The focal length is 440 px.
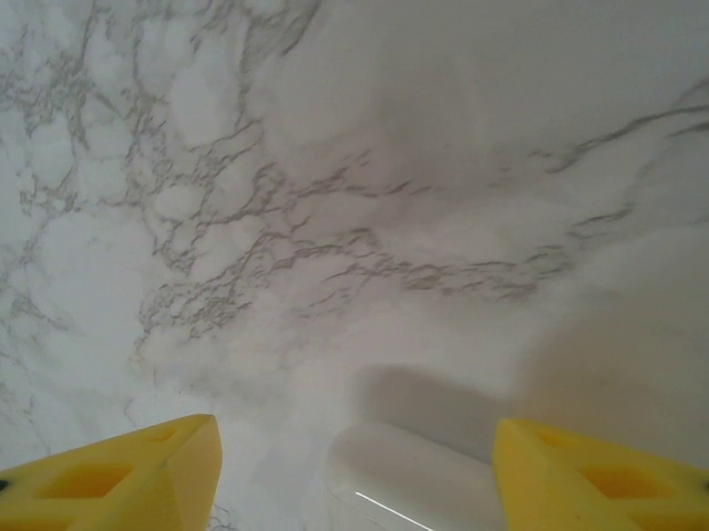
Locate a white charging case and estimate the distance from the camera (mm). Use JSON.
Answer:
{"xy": [415, 487], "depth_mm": 96}

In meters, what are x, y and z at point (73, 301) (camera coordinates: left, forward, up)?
(0.131, 0.202, -0.015)

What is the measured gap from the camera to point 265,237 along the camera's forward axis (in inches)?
4.90

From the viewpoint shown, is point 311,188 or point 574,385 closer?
point 574,385

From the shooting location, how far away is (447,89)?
0.283 ft

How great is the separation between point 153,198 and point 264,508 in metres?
0.122

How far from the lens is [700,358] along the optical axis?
3.03 inches

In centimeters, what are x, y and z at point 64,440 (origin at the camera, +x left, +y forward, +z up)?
(17.7, 26.5, -10.5)

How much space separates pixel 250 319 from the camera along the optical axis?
0.138 meters

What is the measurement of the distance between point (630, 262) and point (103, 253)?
0.588 ft

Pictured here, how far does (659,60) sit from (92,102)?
0.163 meters

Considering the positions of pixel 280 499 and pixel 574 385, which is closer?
pixel 574 385

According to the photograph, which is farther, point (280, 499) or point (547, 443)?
point (280, 499)

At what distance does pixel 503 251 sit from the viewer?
0.090 metres

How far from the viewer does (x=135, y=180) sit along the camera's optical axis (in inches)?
5.88

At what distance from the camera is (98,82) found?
0.145 metres

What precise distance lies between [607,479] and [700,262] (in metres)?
0.039

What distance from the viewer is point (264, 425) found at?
5.96 inches
